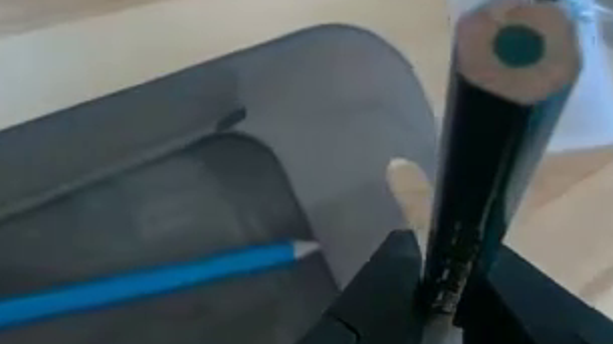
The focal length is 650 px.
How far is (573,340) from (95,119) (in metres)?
0.187

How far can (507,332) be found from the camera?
0.235 feet

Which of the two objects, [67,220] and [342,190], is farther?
[342,190]

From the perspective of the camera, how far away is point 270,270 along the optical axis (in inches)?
9.45

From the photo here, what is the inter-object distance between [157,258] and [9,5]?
9.4 centimetres

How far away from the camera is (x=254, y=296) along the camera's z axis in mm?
237

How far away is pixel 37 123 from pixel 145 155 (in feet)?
0.114

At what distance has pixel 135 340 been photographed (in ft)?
0.716

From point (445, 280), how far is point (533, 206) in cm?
23.9

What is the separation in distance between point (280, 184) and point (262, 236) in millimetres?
21

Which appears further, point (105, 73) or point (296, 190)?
point (296, 190)

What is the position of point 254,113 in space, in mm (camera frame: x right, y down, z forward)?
(-19, -22, 243)

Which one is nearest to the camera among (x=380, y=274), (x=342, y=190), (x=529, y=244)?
(x=380, y=274)

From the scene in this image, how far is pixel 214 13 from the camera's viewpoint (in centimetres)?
24.6

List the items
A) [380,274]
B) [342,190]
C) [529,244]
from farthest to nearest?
1. [529,244]
2. [342,190]
3. [380,274]

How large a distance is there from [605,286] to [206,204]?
8.18 inches

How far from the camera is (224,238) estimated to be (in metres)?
0.236

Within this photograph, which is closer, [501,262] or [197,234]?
[501,262]

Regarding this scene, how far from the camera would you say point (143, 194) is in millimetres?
226

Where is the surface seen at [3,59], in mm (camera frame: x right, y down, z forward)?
(-95, -36, 214)

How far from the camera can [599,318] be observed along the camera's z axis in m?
0.070

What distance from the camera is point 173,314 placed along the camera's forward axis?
22.4cm

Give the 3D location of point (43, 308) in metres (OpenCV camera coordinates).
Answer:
(-0.078, 0.041, 0.205)
